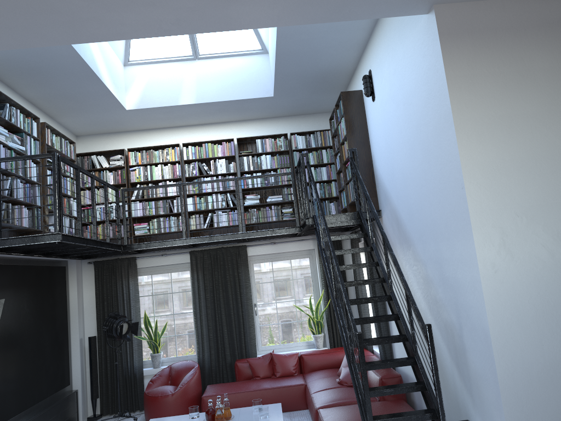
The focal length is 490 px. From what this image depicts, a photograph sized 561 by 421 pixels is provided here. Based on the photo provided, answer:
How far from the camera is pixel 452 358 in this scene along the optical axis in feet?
13.8

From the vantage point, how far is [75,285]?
25.0 ft

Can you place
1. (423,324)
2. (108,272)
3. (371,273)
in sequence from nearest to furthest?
(423,324), (371,273), (108,272)

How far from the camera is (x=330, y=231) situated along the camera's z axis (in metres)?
8.09

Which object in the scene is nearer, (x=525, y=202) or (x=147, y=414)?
(x=525, y=202)

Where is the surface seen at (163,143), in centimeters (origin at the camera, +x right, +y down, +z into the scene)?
(-200, -81, 830)

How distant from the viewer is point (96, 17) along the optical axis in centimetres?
350

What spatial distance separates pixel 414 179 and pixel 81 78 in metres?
4.22

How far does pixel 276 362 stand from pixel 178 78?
451cm

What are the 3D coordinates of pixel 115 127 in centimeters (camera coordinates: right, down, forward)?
(-273, -105, 806)

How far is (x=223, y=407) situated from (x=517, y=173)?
4269 millimetres

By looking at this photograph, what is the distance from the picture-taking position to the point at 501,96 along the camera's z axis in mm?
3723

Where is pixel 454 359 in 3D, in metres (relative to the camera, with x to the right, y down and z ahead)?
(1.49, 1.44, 4.14)

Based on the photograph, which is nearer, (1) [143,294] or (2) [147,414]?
(2) [147,414]

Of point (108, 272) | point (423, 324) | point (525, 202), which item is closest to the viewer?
point (525, 202)

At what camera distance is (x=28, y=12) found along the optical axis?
3.35m

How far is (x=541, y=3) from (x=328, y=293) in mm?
5219

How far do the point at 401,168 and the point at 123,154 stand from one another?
16.6ft

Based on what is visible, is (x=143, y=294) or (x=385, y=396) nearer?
(x=385, y=396)

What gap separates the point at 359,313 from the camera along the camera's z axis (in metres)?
7.61

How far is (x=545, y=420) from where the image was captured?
11.0 feet

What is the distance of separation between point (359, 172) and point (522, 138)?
2.42 m

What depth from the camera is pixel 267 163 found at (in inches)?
316
